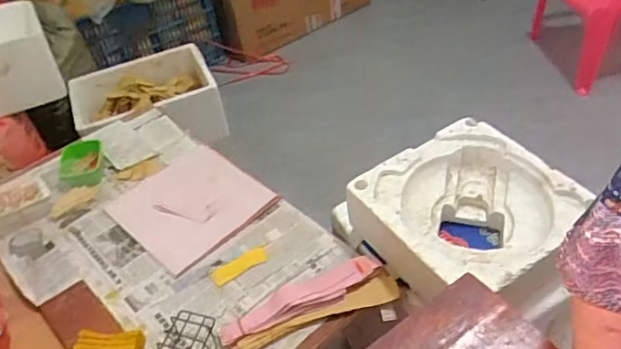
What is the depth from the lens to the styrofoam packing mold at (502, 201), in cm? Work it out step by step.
Edge pixels: (386, 160), (531, 268)
Actual span parallel to the image plane: about 31.8 cm
Span in pixels = sqrt((531 - 386)^2 + (268 - 160)^2) = 181 px
Focal length: about 540 px
Distance = focal length * actual span / span in pixels = 540 * 31.8 / 181 = 94.9 cm
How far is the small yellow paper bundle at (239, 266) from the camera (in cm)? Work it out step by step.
Edge pixels: (212, 280), (266, 249)
Actual span parallel to the image plane: about 11.5 cm
Span in pixels = sqrt((266 - 212)^2 + (280 - 249)^2) = 62 px
Distance = focal length * actual span / span in pixels = 540 * 11.5 / 62 = 100.2 cm
